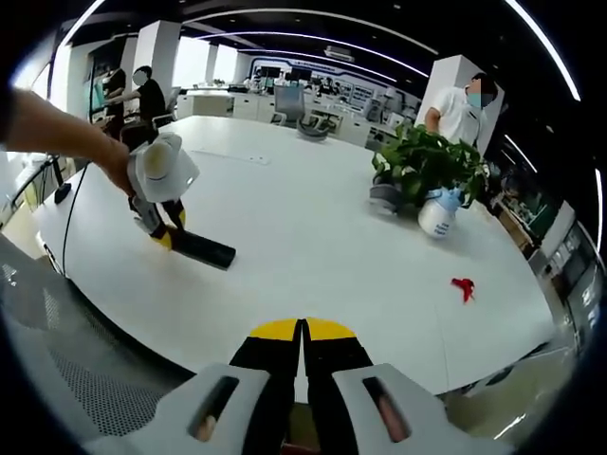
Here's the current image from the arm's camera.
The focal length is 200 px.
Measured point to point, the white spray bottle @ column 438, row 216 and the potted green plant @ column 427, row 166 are 14 cm apart.
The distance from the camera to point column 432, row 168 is 45 cm.
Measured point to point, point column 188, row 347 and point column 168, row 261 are 15 cm apart.
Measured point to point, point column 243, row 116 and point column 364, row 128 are 179 cm apart.
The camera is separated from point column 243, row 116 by 257 cm.
